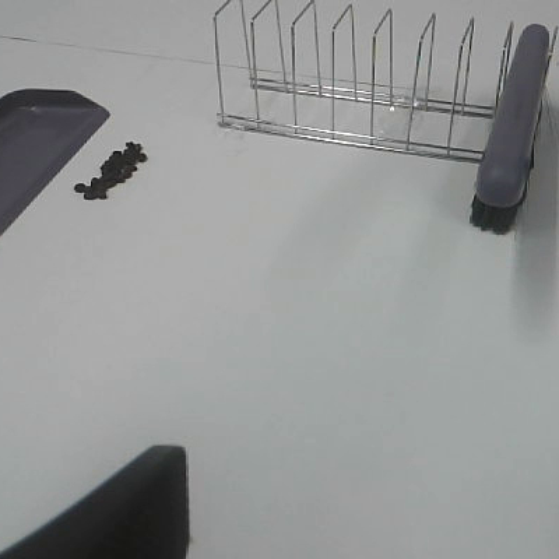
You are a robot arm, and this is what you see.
Prompt: Lining up with the brush — what's the left/right and up/down move for the gripper?
Response: 10.4 cm to the right / 2.1 cm up

Prompt: Along the gripper's pointing direction, how far is the fingertip plane from the brush?
Response: about 43.2 cm

